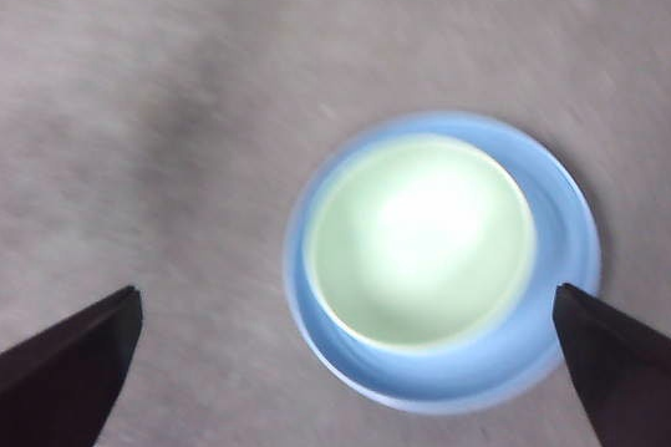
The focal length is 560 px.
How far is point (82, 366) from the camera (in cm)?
10.0
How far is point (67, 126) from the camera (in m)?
0.55
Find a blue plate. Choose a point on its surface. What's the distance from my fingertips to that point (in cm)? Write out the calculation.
Where the fingertips would meet: pixel (351, 303), depth ≈ 12.3 cm
Blue plate: pixel (555, 198), depth ≈ 36.9 cm
Ahead = object depth - fingertip depth = 36.9 - 12.3 = 24.6 cm
Right of the fingertips ≈ 13.6 cm
Down from the fingertips ≈ -1.0 cm
Straight-line distance = √(ahead² + right² + down²) = √(24.6² + 13.6² + (-1.0)²) = 28.1 cm
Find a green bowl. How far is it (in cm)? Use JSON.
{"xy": [422, 242], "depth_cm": 39.8}
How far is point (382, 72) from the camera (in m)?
0.47
